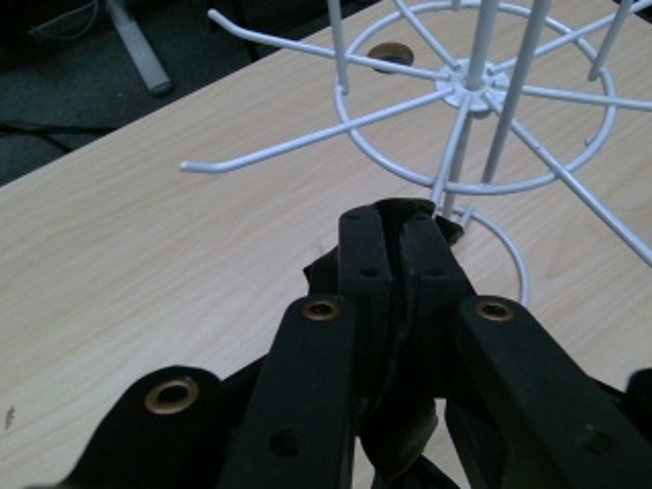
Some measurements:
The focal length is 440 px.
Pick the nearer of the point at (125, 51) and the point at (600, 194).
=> the point at (600, 194)
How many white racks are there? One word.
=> One
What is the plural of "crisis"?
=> Crises
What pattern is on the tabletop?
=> The tabletop has a pale wood-grain pattern.
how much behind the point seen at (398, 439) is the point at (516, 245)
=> roughly 260 millimeters
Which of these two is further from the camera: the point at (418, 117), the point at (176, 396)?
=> the point at (418, 117)
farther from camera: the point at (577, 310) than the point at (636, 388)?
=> yes
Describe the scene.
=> A black gripper reaches over a light wooden table towards a white rack with arms spreading out from a central pole. A dark item is between the gripper's jaws. Dark flooring shows beyond the table at the upper left.
